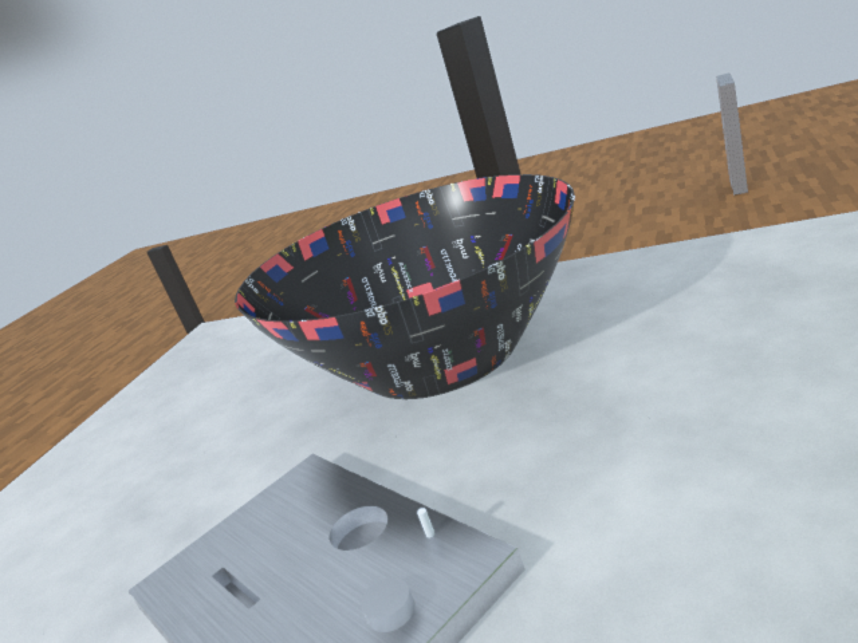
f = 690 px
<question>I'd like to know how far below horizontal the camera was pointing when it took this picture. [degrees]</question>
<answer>23</answer>
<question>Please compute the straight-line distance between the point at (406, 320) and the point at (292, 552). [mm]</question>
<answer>135</answer>
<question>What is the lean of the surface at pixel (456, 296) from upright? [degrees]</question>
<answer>21</answer>
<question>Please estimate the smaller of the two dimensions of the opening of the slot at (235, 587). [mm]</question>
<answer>7</answer>
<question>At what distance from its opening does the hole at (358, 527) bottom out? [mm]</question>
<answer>11</answer>
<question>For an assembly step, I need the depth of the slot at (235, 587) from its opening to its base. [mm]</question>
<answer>10</answer>
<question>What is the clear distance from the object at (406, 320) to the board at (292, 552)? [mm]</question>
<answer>54</answer>
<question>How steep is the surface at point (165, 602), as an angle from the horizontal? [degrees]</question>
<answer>0</answer>
